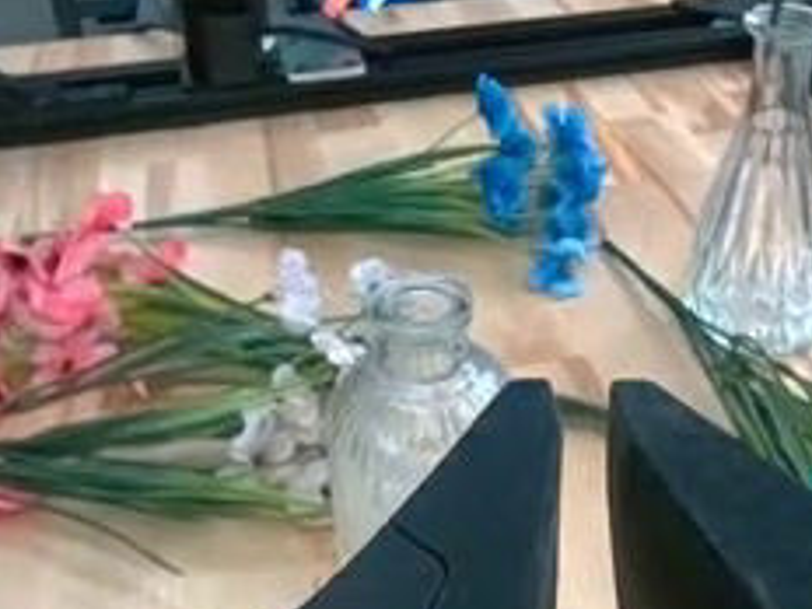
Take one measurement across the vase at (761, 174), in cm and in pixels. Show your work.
Actual size ≈ 12.7 cm
Edge pixels: (761, 8), (761, 344)
Apparent size = 344 - 8 = 336 px
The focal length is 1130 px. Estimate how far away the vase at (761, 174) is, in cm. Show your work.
Depth = focal length × actual size / apparent size = 1130 × 12.7 / 336 = 42.7 cm
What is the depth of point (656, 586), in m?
0.084
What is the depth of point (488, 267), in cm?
51.7
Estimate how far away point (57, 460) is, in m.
0.391
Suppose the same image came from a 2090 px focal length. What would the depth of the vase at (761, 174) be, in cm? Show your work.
Depth = focal length × actual size / apparent size = 2090 × 12.7 / 336 = 79.0 cm
